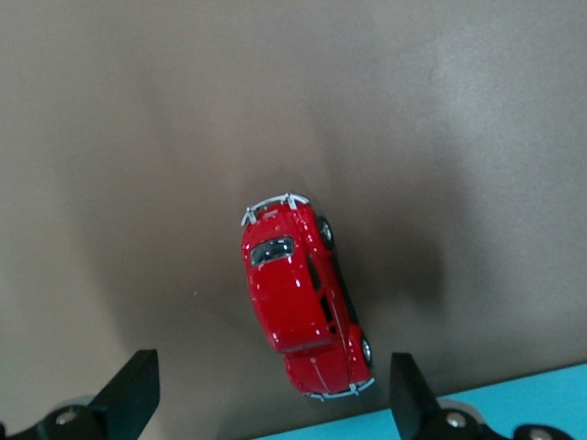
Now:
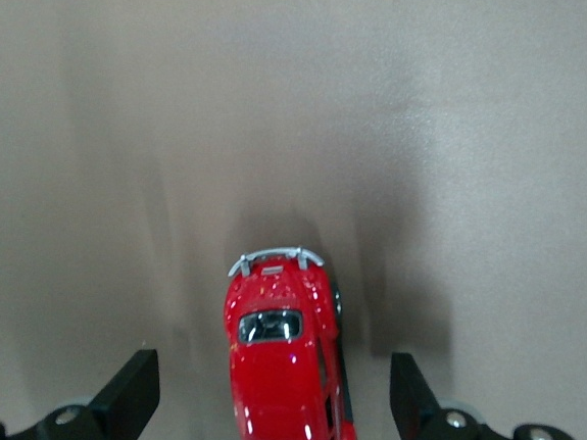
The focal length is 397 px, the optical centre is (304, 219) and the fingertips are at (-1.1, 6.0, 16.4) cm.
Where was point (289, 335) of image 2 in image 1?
[285, 255]
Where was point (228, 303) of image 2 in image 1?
[243, 244]
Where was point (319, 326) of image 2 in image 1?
[308, 246]
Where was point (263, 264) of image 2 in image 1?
[265, 212]
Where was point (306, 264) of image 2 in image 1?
[295, 205]
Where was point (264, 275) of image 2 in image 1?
[265, 218]
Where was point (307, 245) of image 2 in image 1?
[295, 191]
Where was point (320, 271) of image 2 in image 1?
[306, 207]
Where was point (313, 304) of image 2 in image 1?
[303, 232]
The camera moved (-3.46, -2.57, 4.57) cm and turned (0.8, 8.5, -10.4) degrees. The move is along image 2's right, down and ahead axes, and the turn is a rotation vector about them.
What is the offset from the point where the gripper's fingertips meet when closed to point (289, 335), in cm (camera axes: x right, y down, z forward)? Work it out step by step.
Same point in image 1: (285, 255)
Lens distortion: small
Without the rotation = (285, 255) rotated by (-0.8, -8.5, 10.4) degrees = (218, 252)
Disparity in y = 252 − 335 = -83 px
Pixels from centre = 252 − 219 = 33 px
Depth = (focal length × move down − pixels from centre × move ahead) ÷ disparity = (397 × (-2.57) − 33 × 4.57) ÷ (-83) = (-1020.29 − 150.81) ÷ (-83) = -1171.1 ÷ (-83) = 14.1 cm
Right of the camera = (x − centre x) × depth ÷ focal length = (289 − 304) × 14.1 ÷ 397 = -0.5 cm
Down from the camera = (y − centre y) × depth ÷ focal length = (335 − 219) × 14.1 ÷ 397 = 4.1 cm
Offset = (right, down, depth) − fingertips = (-0.5, 4.1, 14.1) − (-1.1, 6.0, 16.4) = (0.6, -1.9, -2.3) cm
Between the fingers? no
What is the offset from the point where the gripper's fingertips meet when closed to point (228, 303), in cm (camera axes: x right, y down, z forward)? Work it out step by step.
Same point in image 1: (243, 244)
Lens distortion: small
Without the rotation = (243, 244) rotated by (-0.8, -8.5, 10.4) degrees = (177, 233)
Disparity in y = 233 − 303 = -70 px
Pixels from centre = 233 − 219 = 14 px
Depth = (focal length × move down − pixels from centre × move ahead) ÷ disparity = (397 × (-2.57) − 14 × 4.57) ÷ (-70) = (-1020.29 − 63.98) ÷ (-70) = -1084.27 ÷ (-70) = 15.5 cm
Right of the camera = (x − centre x) × depth ÷ focal length = (228 − 304) × 15.5 ÷ 397 = -3.0 cm
Down from the camera = (y − centre y) × depth ÷ focal length = (303 − 219) × 15.5 ÷ 397 = 3.3 cm
Offset = (right, down, depth) − fingertips = (-3.0, 3.3, 15.5) − (-1.1, 6.0, 16.4) = (-1.9, -2.7, -0.9) cm
Between the fingers? no
